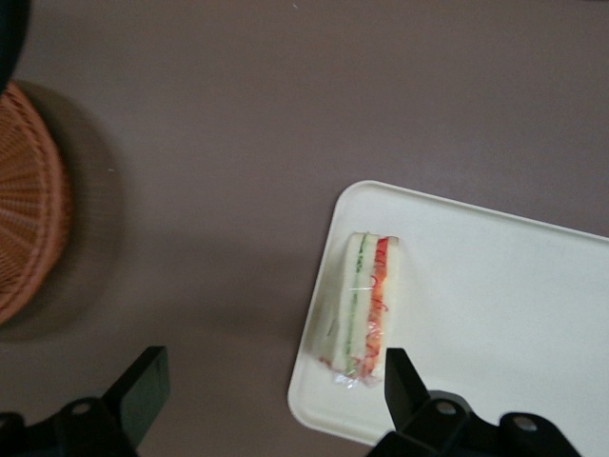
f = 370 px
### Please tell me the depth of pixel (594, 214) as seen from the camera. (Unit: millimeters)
Roughly 361 millimeters.

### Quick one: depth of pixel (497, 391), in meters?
0.377 meters from the camera.

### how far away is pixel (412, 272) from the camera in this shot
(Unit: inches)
I'd say 14.9 inches.

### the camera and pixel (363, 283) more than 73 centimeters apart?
No

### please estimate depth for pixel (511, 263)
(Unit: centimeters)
Pixel (511, 263) sits about 37.0 centimeters away.

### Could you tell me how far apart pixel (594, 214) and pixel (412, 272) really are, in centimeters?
It comes to 18.5 centimeters.

